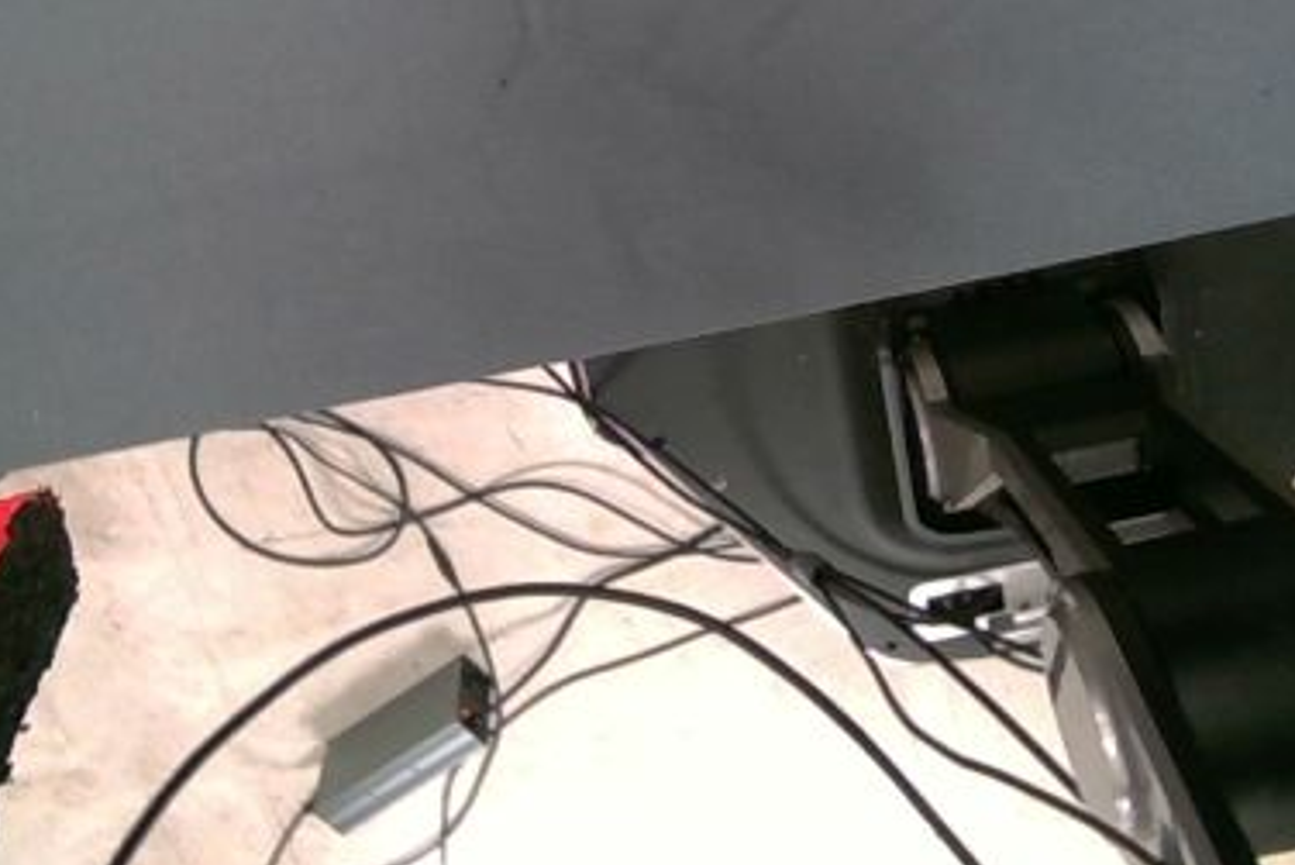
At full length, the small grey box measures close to 0.9 feet.
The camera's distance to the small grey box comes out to 5.5 feet.
